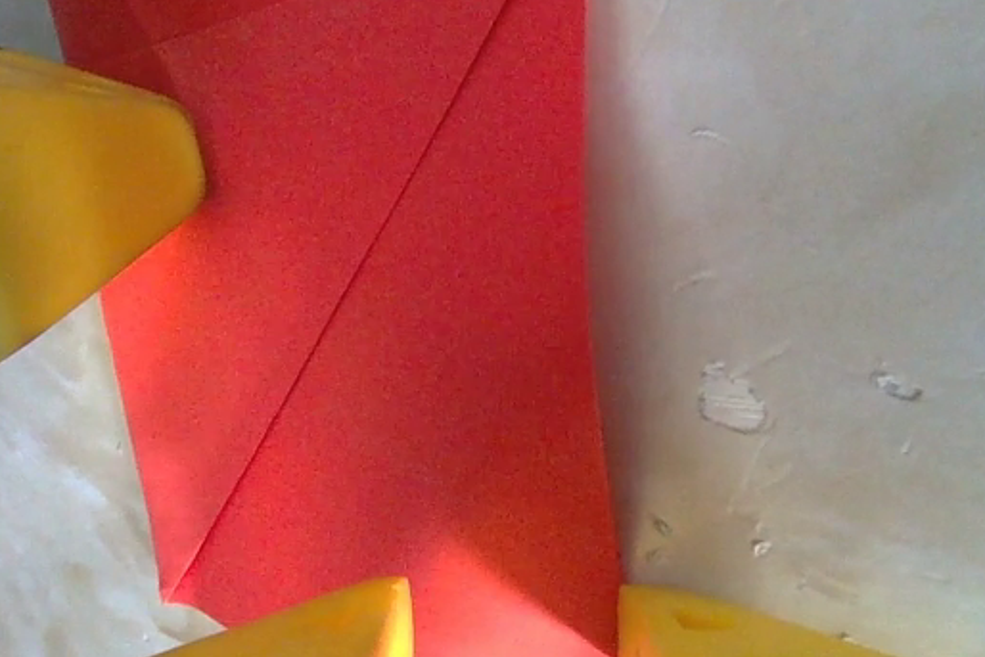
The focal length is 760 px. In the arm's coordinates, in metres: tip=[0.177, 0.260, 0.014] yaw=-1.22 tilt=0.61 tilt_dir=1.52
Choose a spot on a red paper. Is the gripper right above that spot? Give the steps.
Red paper: pixel (355, 361)
Spot straight below the gripper: (539, 595)
Offset right in the picture ≈ -0.030 m
Offset up in the picture ≈ 0.027 m
Picture right, in the arm's axes = (cos(yaw), sin(yaw)) = (cos(-1.22), sin(-1.22)) = (0.344, -0.939)
Picture up, in the arm's axes = (-sin(yaw), cos(yaw)) = (0.939, 0.344)
Move = offset right × picture right + offset up × picture up = -0.030 × (0.344, -0.939) + 0.027 × (0.939, 0.344) = (0.015, 0.037) m
Target = tip + move = (0.177, 0.260) + (0.015, 0.037) = (0.192, 0.297) m
Distance to move = √(0.015² + 0.037²) = 0.040 m
Lined up (within 0.02 m)? 0.040 ≥ 0.02, so no
